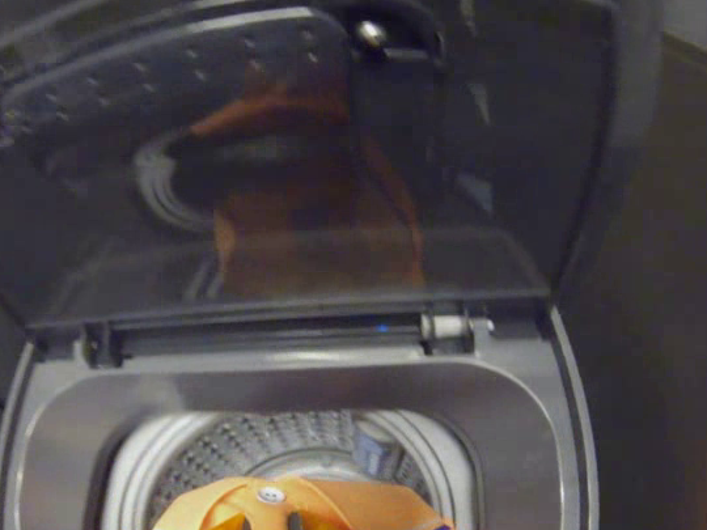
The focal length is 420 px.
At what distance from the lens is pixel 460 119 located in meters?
0.16

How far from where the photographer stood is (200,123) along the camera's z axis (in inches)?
5.80

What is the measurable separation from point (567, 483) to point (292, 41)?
245mm

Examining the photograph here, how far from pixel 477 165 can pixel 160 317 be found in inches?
7.36

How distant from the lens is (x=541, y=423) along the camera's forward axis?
18.4cm

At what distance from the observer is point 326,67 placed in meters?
0.14

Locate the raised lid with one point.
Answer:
(266, 164)

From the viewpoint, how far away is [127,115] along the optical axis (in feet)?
0.45

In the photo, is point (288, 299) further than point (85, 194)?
Yes

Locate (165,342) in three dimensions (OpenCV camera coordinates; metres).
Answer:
(-0.107, 0.048, 0.220)

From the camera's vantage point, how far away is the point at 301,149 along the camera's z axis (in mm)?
164

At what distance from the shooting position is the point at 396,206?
187mm

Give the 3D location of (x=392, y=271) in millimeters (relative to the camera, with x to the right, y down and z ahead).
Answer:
(19, 3, 212)

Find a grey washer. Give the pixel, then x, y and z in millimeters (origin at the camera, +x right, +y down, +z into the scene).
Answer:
(43, 452), at (-187, 123, 180)

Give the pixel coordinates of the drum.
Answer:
(215, 463)

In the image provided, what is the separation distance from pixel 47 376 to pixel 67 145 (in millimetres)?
171

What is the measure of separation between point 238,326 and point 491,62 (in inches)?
7.66

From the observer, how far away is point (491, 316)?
22.4cm

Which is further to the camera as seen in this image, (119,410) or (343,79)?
(119,410)

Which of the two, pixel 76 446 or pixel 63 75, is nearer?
pixel 63 75
